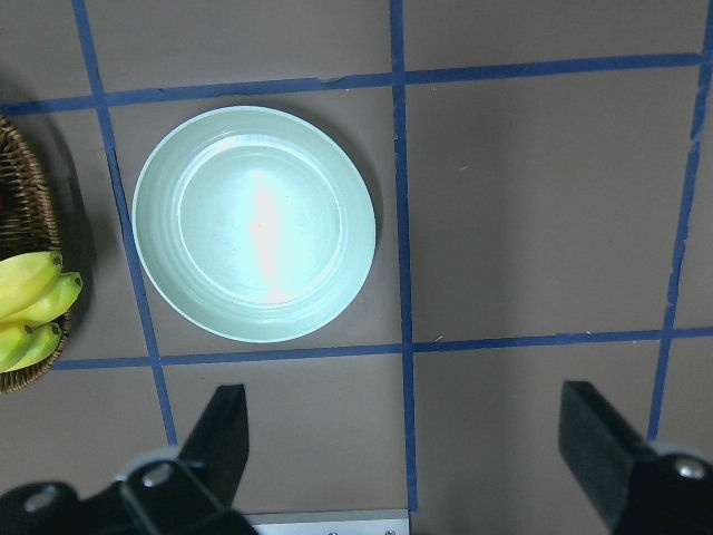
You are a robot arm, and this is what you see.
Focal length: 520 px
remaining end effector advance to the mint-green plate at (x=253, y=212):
11.3 in
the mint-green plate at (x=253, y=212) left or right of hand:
left
